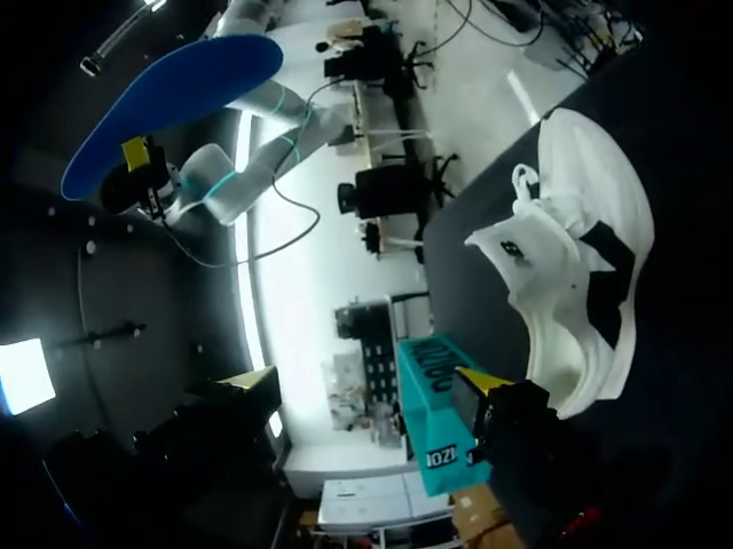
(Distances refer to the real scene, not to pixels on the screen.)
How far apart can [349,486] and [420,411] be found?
282.4 cm

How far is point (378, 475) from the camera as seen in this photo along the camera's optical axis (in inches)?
101.91

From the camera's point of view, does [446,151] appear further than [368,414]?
No

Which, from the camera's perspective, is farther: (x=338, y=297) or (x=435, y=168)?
(x=338, y=297)

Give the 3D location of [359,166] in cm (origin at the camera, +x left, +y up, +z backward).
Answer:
(13.4, 161.4, -311.6)

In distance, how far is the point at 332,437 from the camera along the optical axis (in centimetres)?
321.0

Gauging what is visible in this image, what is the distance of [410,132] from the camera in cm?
253.2

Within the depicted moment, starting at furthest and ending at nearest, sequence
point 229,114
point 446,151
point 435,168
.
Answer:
1. point 229,114
2. point 435,168
3. point 446,151

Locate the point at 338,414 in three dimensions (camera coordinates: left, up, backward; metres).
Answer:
(0.448, -1.977, -3.186)

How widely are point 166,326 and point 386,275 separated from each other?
286.0 cm

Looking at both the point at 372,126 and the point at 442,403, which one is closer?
the point at 442,403

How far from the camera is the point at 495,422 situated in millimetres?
64

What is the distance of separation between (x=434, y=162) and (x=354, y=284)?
5.837 ft

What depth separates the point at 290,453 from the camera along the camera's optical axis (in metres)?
3.010

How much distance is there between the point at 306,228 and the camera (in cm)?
311.1

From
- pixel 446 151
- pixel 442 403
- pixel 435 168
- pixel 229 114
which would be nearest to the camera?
pixel 442 403

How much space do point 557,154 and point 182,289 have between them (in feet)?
11.346

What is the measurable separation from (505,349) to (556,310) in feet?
0.935

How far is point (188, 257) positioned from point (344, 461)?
3.627 metres

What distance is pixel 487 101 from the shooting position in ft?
3.853

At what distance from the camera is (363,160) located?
10.221 feet

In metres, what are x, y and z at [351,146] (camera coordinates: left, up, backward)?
(0.255, 1.951, -3.111)

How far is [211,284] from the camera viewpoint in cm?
280.5
